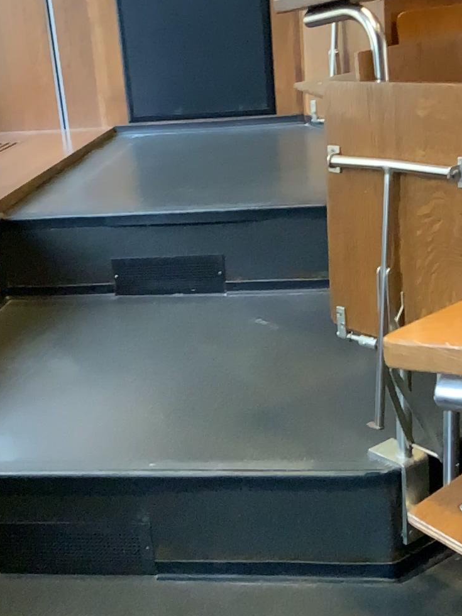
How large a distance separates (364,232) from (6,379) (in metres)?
0.97

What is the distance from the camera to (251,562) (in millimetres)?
1793

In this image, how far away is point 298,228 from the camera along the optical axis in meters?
2.63

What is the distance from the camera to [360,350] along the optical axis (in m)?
2.01

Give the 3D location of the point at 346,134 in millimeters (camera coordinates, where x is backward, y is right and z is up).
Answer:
(-1568, 179, 271)

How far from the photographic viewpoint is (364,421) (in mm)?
1831

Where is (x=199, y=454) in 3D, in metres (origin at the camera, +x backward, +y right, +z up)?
(-1.80, -0.06, -0.26)

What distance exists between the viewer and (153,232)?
2680 mm

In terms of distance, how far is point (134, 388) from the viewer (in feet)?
6.92

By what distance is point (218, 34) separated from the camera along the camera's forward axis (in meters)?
3.74

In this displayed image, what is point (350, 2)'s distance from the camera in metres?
2.30

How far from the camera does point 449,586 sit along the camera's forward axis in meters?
1.73

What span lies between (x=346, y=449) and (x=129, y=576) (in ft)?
1.51

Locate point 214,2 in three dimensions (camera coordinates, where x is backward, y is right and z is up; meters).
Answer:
(-3.70, -0.06, 1.12)
